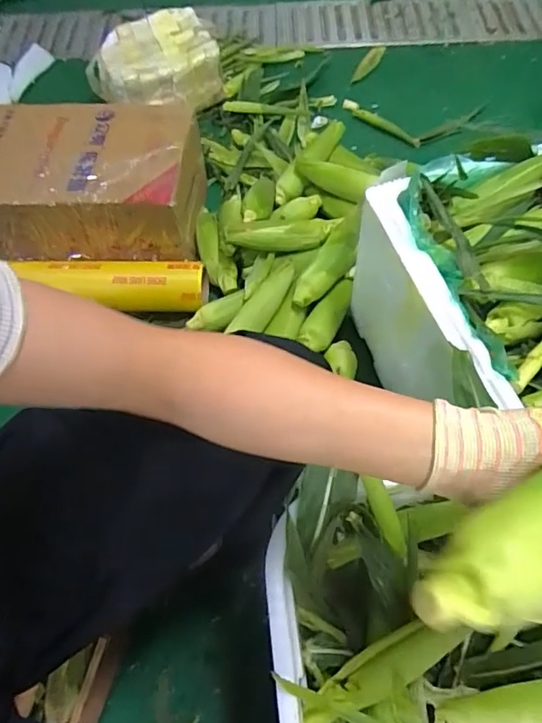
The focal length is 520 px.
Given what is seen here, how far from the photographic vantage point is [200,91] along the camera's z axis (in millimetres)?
1288

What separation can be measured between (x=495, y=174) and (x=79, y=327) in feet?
2.258

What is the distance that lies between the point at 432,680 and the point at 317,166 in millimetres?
953

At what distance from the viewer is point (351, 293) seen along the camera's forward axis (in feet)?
3.210

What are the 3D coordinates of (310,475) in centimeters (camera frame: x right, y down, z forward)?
(3.9, 11.3, 51.0)

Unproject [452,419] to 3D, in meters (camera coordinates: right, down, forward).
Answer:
(0.118, 0.038, 0.336)

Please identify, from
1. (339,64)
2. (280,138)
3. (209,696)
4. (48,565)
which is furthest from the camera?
(339,64)

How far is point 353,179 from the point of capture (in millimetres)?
1090

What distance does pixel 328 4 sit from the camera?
4.887 feet

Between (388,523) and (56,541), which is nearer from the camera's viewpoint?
(56,541)

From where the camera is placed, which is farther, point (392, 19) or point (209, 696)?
point (392, 19)

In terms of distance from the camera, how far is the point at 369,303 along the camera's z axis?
3.044 feet

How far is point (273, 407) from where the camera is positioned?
0.343m

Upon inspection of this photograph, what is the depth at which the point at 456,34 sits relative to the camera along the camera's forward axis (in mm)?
1523

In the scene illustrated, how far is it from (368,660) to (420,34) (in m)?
1.690

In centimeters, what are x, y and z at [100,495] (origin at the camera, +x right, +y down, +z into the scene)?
(-14.9, 11.7, 45.1)

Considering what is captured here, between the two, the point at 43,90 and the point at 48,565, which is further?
the point at 43,90

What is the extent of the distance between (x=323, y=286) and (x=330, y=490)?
507 mm

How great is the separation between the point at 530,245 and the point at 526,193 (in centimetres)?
11.2

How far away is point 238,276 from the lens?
1032 millimetres

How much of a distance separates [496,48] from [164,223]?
1.137 meters

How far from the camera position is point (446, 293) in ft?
2.115

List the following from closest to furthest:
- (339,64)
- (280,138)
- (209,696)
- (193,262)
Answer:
1. (209,696)
2. (193,262)
3. (280,138)
4. (339,64)
